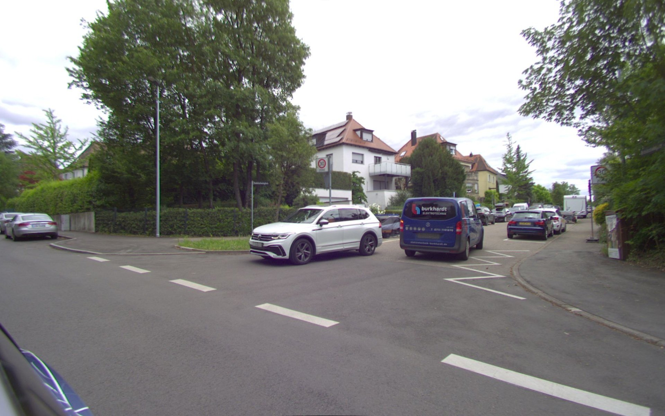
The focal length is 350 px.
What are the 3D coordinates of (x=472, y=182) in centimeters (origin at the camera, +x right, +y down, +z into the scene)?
(2214, -362, 5277)

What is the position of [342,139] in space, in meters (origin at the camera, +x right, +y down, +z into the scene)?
(1.75, -7.50, 39.80)

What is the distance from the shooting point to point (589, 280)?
277 inches

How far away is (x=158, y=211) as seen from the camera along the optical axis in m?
21.9

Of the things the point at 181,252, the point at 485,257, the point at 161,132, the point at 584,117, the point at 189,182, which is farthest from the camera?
the point at 189,182

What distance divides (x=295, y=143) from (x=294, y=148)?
365 millimetres

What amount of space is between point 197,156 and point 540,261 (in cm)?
1812

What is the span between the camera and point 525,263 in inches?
376

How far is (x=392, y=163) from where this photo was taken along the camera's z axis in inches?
1734

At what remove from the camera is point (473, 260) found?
10.5 metres

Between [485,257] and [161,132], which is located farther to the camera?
[161,132]

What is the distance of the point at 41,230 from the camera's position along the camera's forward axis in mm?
17727

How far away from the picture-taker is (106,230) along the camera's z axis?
20.3m

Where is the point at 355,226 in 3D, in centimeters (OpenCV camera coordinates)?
(89, 62, 1087)

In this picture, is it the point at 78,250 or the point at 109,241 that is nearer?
the point at 78,250

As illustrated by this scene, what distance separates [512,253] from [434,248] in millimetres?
4310

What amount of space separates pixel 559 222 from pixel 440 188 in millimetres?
22767

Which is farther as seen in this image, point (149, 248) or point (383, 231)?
point (149, 248)

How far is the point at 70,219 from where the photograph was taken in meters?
24.2

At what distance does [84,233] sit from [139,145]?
7.07 metres

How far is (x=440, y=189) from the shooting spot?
4172 centimetres

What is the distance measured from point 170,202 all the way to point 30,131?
104 feet

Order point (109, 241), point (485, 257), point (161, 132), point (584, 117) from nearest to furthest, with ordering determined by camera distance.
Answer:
point (584, 117) < point (485, 257) < point (109, 241) < point (161, 132)
